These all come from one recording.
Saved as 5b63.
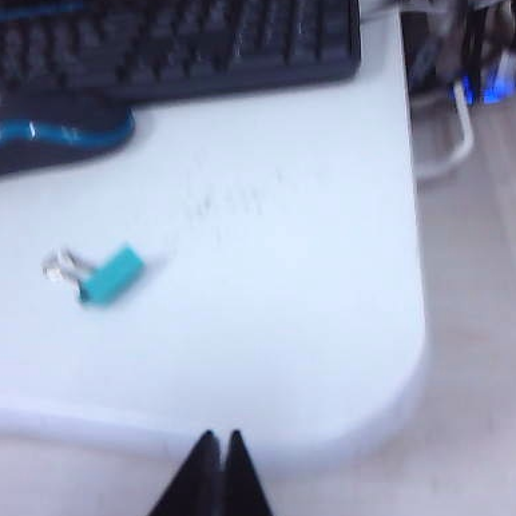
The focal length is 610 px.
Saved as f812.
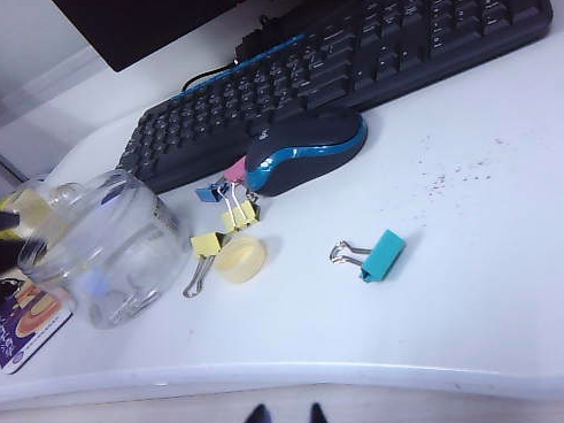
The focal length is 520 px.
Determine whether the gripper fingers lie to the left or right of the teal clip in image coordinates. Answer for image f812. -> left
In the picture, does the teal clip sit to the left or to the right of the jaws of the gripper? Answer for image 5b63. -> left
